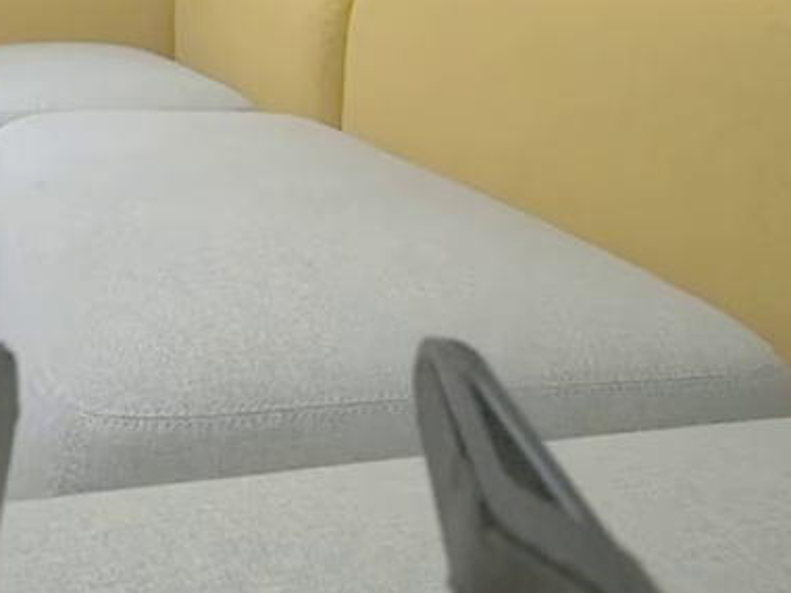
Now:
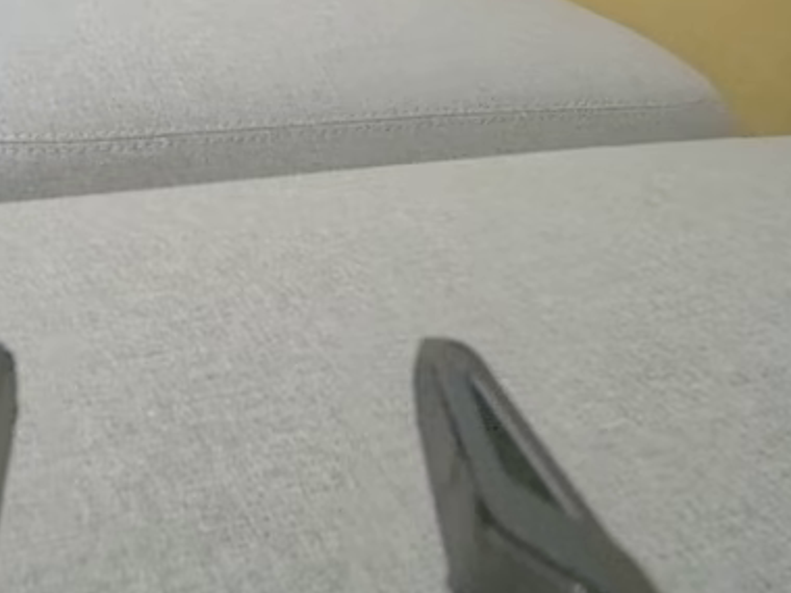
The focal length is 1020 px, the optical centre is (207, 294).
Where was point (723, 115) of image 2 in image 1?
[786, 379]
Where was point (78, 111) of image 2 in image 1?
[207, 391]
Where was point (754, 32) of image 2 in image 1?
out of view
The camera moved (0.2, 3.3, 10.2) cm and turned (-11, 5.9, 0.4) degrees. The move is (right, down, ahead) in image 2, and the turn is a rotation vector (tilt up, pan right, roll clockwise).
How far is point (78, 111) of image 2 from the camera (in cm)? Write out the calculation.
Match in image 1: (207, 391)
Lens distortion: small
Without the rotation = (207, 391) rotated by (11, -5.9, -0.4) degrees = (101, 195)
Disparity in y = 195 − 111 = 84 px
Pixels from centre = 195 − 294 = -99 px
Depth = (focal length × move down − pixels from centre × move ahead) ÷ disparity = (1020 × 3.3 − (-99) × 10.2) ÷ 84 = (3366 − (-1009.8)) ÷ 84 = 4375.8 ÷ 84 = 52.1 cm
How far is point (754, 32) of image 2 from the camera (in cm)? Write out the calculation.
Match in image 1: out of view, so can't triangulate
Depth ≈ 68.9 cm
